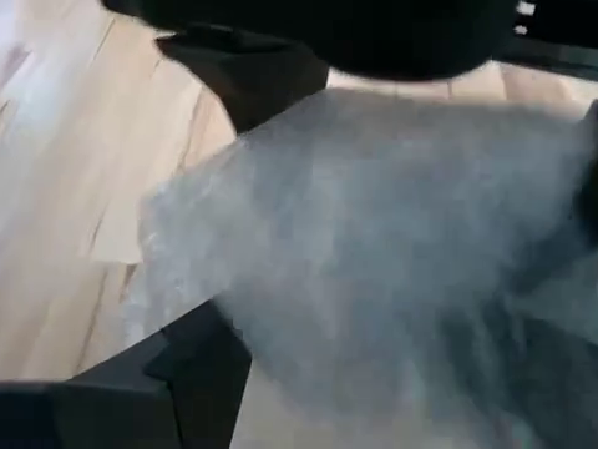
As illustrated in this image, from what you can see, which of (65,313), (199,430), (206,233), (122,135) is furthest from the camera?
(122,135)

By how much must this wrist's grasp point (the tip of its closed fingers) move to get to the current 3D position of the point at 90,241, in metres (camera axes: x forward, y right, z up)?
(0.115, -0.128, 0.011)

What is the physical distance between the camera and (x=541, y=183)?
82 mm

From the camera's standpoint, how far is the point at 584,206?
8.2cm

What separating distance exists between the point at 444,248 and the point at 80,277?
194 mm

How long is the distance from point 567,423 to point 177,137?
247 mm

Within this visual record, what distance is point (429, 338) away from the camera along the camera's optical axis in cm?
8.3

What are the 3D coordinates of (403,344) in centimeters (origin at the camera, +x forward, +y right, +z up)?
(8.4, 2.2, -2.5)

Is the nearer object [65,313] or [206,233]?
[206,233]

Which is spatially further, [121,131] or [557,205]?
[121,131]

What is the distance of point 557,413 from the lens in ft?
0.200

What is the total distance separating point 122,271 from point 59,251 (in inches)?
1.53

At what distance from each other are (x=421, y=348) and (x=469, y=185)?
0.037 meters

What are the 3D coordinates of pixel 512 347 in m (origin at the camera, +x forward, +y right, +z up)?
(0.074, 0.040, -0.023)

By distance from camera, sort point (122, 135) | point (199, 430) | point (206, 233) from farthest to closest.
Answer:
point (122, 135)
point (206, 233)
point (199, 430)

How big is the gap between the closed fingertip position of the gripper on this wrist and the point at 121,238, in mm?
160

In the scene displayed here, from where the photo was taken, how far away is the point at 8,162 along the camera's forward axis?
0.829 ft

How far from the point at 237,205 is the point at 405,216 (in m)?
0.040

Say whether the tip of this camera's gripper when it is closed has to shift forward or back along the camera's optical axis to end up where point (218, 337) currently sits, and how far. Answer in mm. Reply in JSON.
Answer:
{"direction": "back", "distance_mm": 33}

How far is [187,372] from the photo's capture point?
0.205 feet

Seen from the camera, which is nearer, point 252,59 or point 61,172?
point 252,59

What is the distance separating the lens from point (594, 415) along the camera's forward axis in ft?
0.176

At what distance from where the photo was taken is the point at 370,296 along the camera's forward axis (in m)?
0.086

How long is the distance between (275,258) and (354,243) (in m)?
0.018

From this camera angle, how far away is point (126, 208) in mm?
233

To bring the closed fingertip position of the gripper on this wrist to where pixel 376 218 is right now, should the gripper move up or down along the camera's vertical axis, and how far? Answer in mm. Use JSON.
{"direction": "up", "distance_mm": 21}

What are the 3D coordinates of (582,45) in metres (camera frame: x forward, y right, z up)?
(0.077, 0.056, 0.035)
